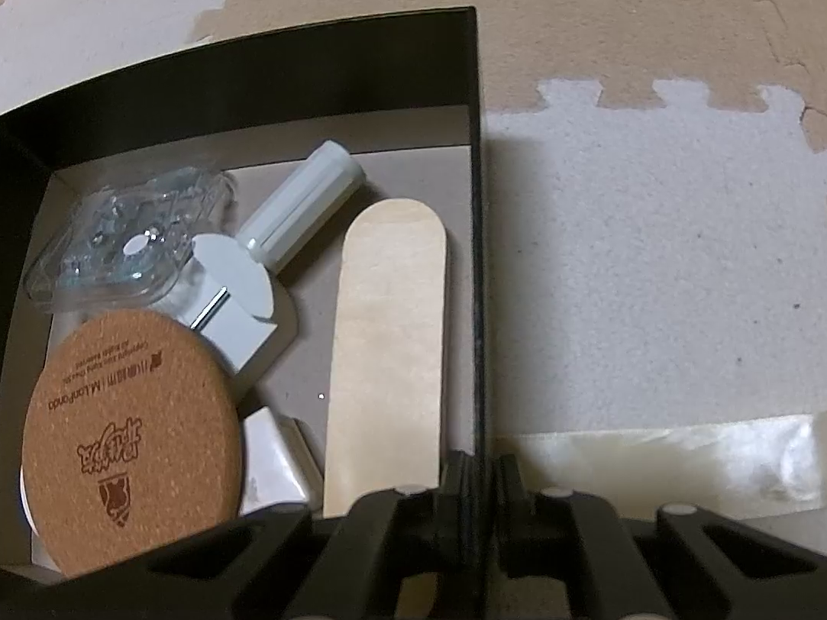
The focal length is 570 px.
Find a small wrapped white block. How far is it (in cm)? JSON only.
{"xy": [276, 458], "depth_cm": 15.2}
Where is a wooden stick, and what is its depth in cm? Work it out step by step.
Position in the image: (388, 348)
Endpoints: (332, 356), (444, 360)
Apparent span = √((444 - 332)² + (360 - 356)²) = 112 px
Physical span ≈ 3.4 cm
Distance from the camera = focal length × physical span / apparent span = 570 × 3.4 / 112 = 17.3 cm
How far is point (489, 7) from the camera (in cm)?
23.0
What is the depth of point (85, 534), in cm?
14.0
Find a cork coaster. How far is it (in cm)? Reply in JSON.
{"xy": [132, 435], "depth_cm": 14.8}
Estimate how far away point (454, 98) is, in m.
0.18
